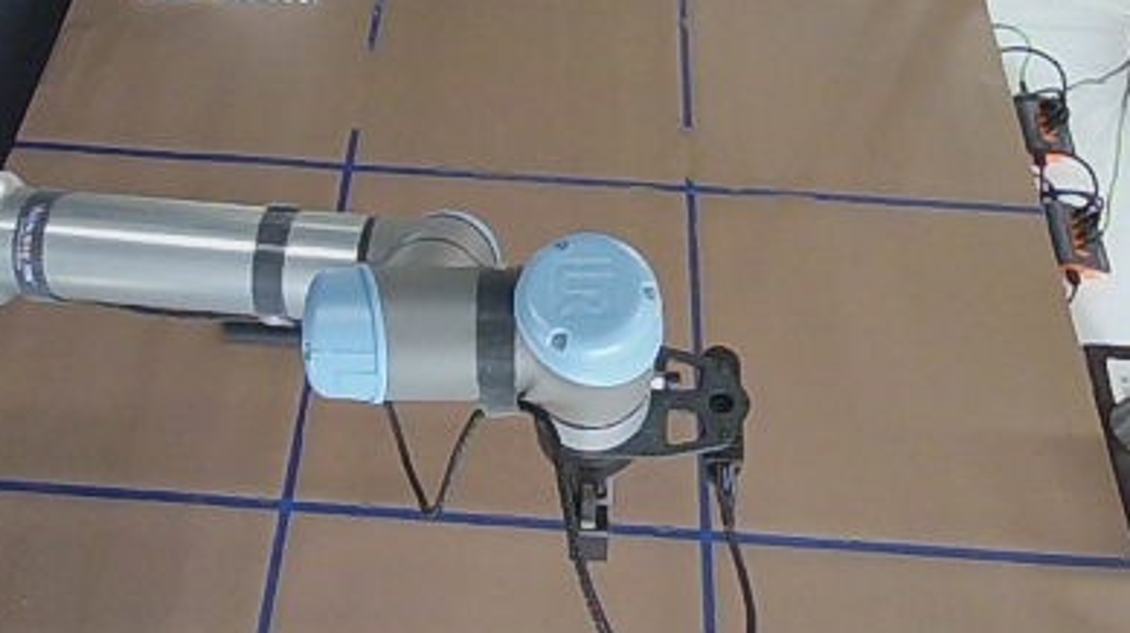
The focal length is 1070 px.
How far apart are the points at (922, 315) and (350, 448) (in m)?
0.619
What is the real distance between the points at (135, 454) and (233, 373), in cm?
12.2
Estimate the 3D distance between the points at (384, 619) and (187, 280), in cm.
42.3
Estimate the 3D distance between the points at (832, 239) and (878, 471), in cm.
26.9
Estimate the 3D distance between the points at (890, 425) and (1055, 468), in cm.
15.8
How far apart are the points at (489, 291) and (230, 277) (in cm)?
21.5
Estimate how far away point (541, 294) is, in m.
0.548
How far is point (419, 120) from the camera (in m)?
1.295
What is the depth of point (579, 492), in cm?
72.3
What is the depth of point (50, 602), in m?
0.974
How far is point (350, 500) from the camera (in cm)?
102.9
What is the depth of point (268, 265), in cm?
70.1
